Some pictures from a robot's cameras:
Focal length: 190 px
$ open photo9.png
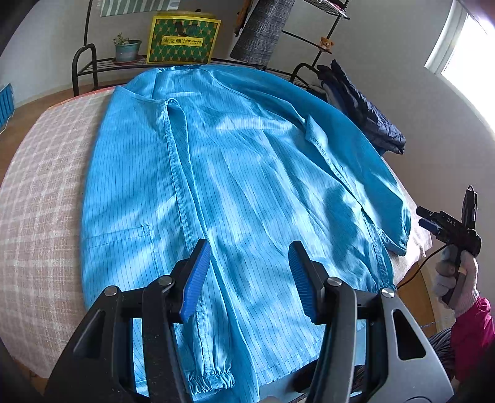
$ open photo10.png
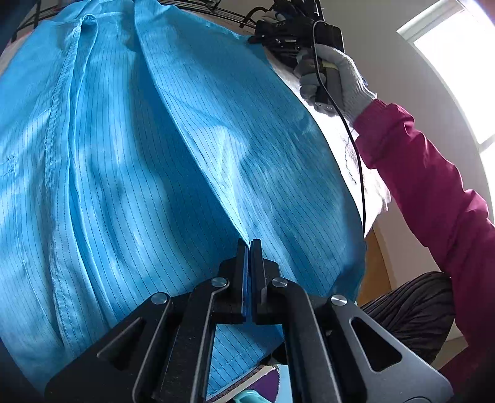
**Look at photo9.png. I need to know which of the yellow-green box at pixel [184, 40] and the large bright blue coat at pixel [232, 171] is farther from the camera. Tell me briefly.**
Farther: the yellow-green box

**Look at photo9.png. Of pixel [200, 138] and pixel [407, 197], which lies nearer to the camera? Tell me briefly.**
Looks like pixel [200, 138].

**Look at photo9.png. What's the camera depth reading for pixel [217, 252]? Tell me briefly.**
Roughly 20.9 cm from the viewpoint.

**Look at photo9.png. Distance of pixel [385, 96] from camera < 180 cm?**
Yep

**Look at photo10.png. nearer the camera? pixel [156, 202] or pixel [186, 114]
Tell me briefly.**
pixel [156, 202]

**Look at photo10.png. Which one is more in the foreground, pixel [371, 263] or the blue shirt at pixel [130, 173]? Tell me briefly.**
Going with the blue shirt at pixel [130, 173].

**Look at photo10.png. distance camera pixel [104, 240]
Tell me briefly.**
Approximately 9.7 cm.

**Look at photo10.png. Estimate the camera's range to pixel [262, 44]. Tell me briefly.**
26.8 cm or so.

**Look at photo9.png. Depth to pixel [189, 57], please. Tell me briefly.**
Depth: 73.9 cm.

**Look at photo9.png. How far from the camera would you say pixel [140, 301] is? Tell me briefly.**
Depth: 6.4 cm.

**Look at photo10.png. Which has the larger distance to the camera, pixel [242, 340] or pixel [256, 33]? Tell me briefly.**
Looks like pixel [256, 33].

